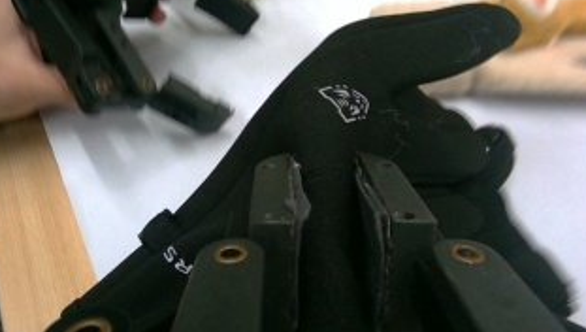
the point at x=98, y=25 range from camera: 19.6 cm
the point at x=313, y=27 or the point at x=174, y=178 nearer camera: The point at x=174, y=178
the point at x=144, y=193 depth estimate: 21.9 cm
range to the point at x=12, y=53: 21.7 cm
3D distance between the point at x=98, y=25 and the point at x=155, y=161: 7.6 cm
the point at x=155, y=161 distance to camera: 23.1 cm
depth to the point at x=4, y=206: 23.6 cm
